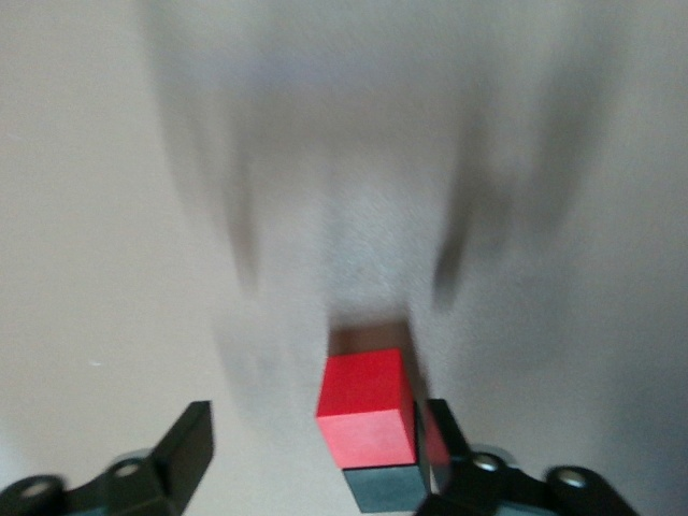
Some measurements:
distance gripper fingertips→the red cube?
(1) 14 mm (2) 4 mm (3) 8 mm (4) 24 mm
4
